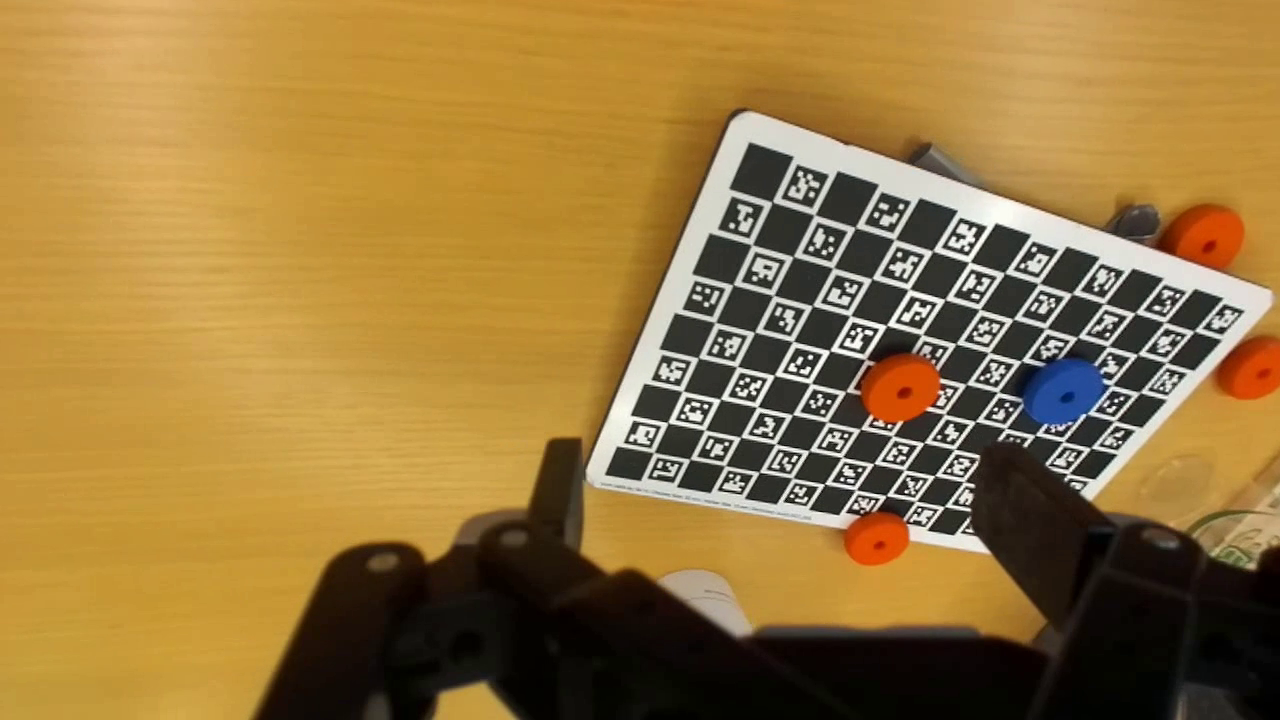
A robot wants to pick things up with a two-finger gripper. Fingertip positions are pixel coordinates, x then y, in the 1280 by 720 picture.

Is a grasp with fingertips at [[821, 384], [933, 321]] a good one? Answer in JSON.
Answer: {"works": false, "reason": "slips"}

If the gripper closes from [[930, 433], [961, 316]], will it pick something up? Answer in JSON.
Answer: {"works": false, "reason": "slips"}

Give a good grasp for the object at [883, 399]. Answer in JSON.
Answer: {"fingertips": [[844, 414], [950, 349]]}

